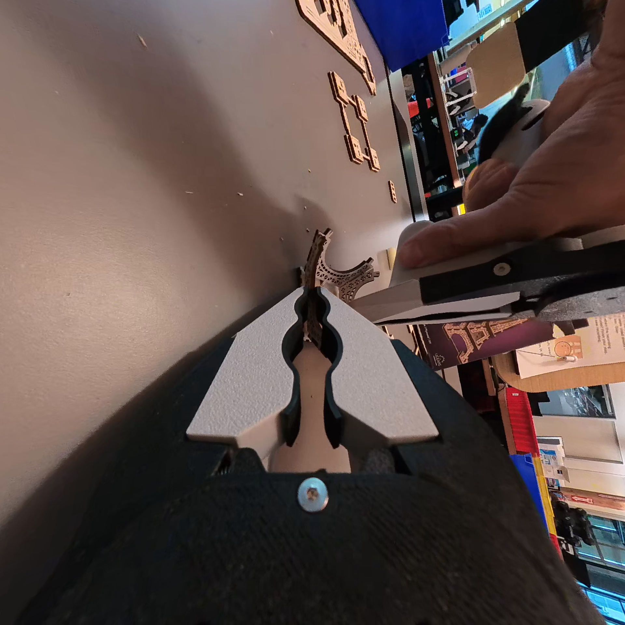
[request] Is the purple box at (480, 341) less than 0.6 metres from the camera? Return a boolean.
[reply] True
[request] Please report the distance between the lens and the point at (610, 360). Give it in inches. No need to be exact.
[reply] 14 inches.
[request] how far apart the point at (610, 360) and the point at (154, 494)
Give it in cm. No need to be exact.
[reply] 53 centimetres.
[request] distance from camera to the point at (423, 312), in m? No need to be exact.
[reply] 0.15 metres.
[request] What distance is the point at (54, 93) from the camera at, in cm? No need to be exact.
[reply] 8 centimetres.
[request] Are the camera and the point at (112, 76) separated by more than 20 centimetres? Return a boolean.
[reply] False
